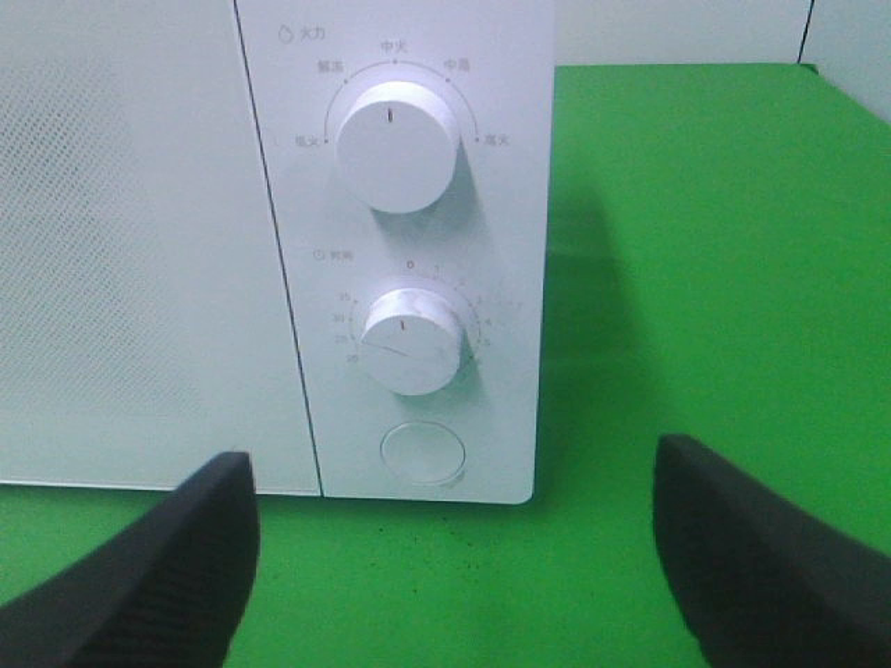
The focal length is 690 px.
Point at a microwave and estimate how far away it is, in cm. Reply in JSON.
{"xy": [273, 205], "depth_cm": 23.7}
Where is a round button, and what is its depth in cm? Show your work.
Pixel: (422, 451)
Edges: (382, 452), (464, 452)
Apparent size = 464 − 382 = 82 px
Physical size ≈ 3.4 cm
Distance = focal length × physical size / apparent size = 690 × 3.4 / 82 = 28.6 cm
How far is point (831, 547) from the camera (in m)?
0.079
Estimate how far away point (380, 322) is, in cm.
23.8
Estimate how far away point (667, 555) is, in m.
0.113
